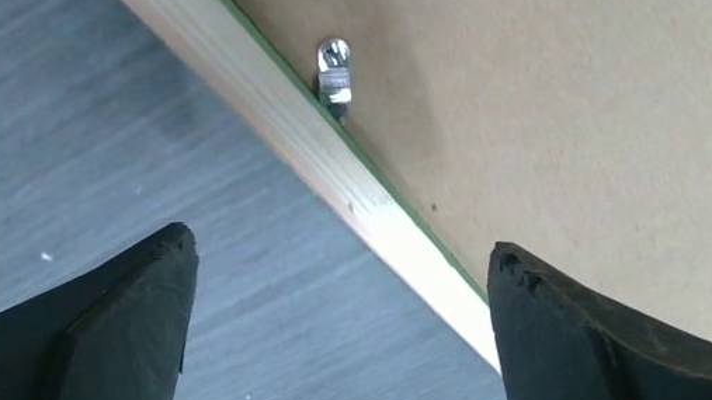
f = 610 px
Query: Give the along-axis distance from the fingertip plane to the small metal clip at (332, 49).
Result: 33 millimeters.
